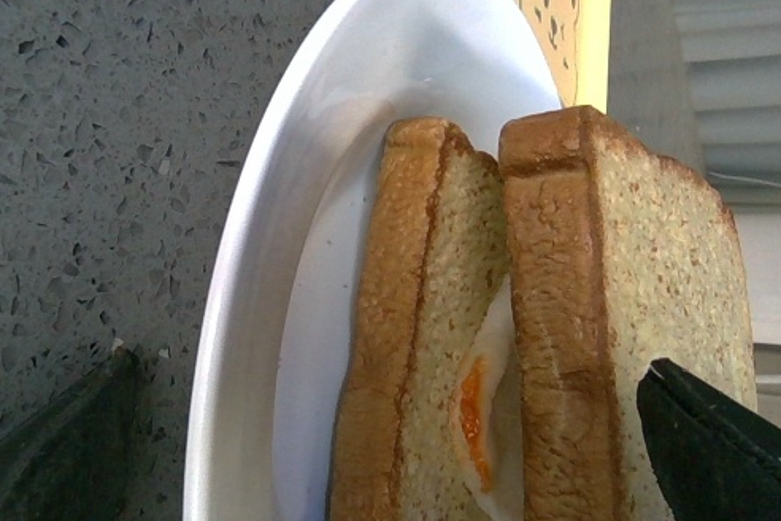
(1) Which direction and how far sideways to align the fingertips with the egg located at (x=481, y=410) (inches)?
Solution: From here, 1.2 in right.
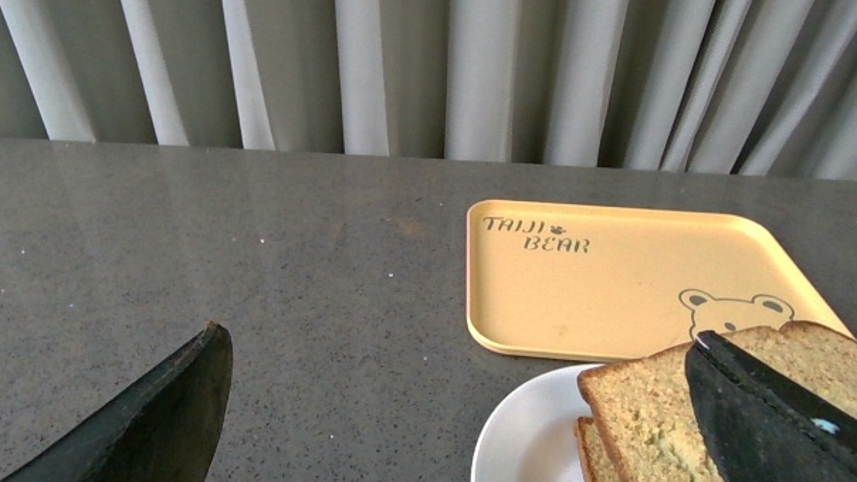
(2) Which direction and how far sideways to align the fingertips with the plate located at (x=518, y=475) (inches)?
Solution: From here, 2.4 in right.
